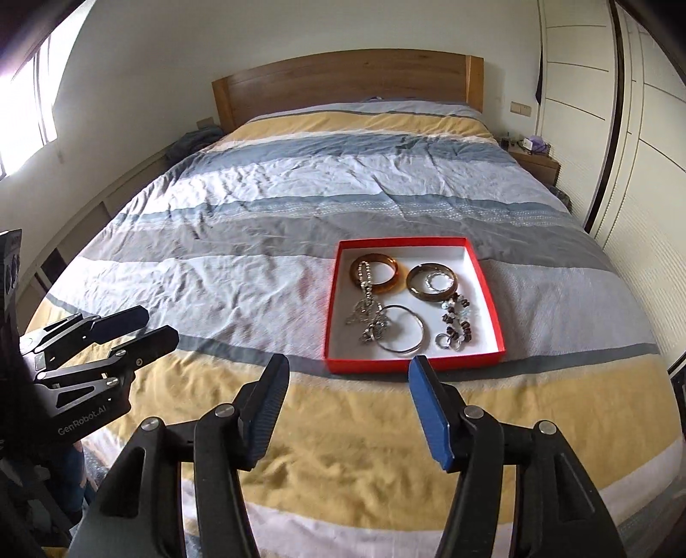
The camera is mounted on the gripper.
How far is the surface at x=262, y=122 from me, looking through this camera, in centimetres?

~124.5 centimetres.

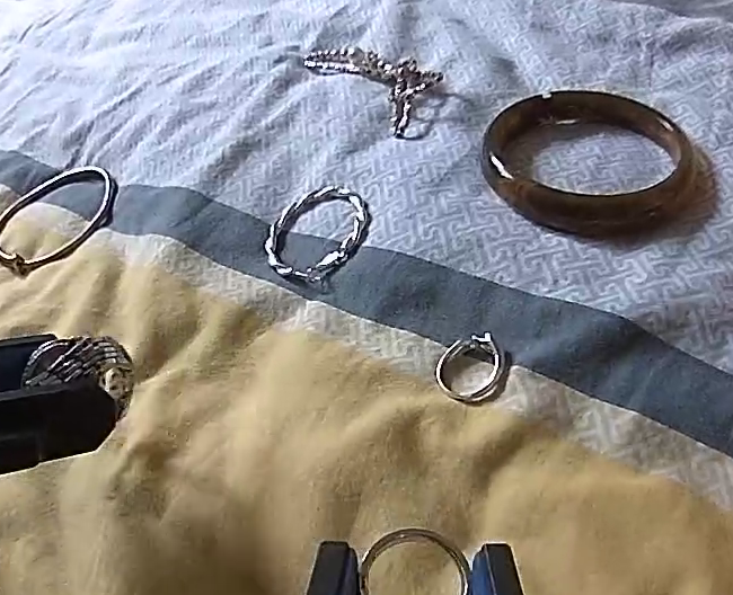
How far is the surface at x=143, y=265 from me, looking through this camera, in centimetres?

~25.9 centimetres.

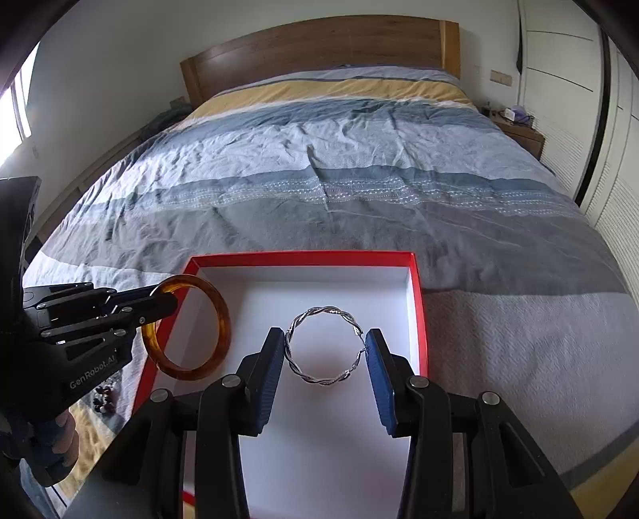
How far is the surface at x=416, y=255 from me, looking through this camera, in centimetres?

~23.3 centimetres.

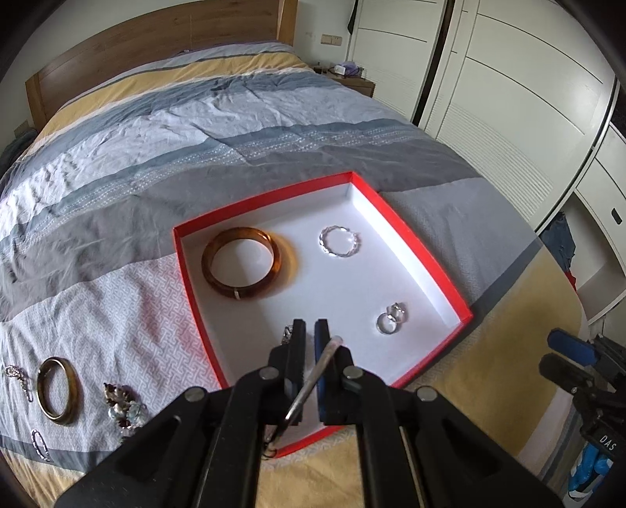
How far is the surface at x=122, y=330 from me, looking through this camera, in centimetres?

~16.8 centimetres.

